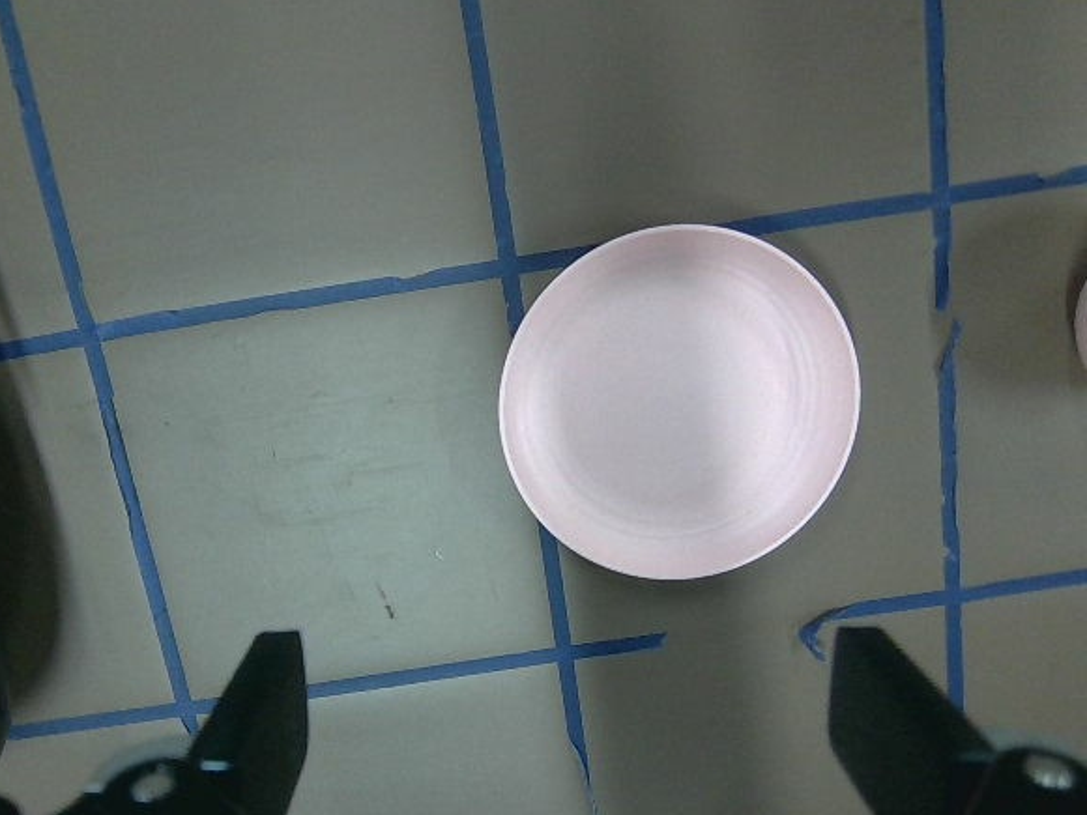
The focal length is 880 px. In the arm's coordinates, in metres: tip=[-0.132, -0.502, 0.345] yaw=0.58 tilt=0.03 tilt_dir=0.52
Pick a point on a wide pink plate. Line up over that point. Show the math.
Wide pink plate: pixel (681, 374)
Spot straight below the gripper: (522, 385)
Offset right in the image ~ 0.089 m
Offset up in the image ~ 0.003 m
Image right, in the arm's axes = (cos(yaw), sin(yaw)) = (cos(0.58), sin(0.58)) = (0.836, 0.548)
Image up, in the arm's axes = (-sin(yaw), cos(yaw)) = (-0.548, 0.836)
Move = offset right * image right + offset up * image up = 0.089 * (0.836, 0.548) + 0.003 * (-0.548, 0.836) = (0.073, 0.051) m
Goal = tip + move = (-0.132, -0.502) + (0.073, 0.051) = (-0.059, -0.451) m
Length of the move = sqrt(0.073**2 + 0.051**2) = 0.089 m
Lined up before the move (within 0.02 m)? 0.089 >= 0.02, so no
